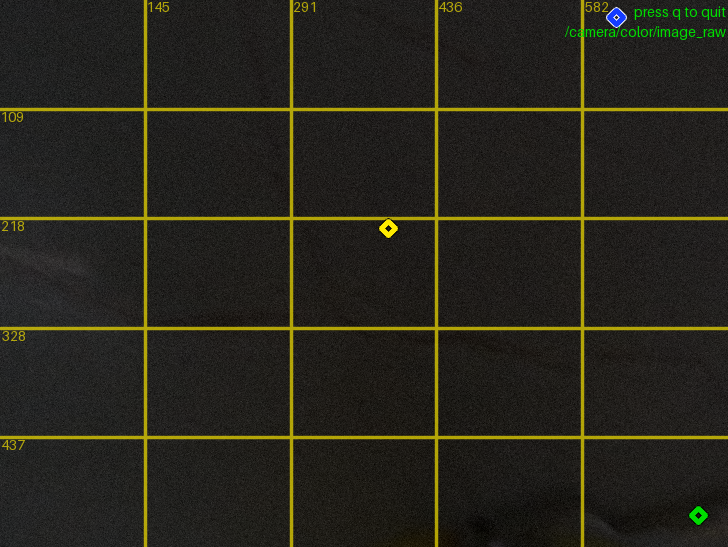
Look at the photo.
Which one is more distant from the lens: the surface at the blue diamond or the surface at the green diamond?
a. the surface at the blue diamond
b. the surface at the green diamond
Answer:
b.
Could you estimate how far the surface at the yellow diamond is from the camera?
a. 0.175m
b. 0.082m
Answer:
b.
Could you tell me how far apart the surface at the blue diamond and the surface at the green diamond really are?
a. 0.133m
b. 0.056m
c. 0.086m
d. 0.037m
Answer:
b.
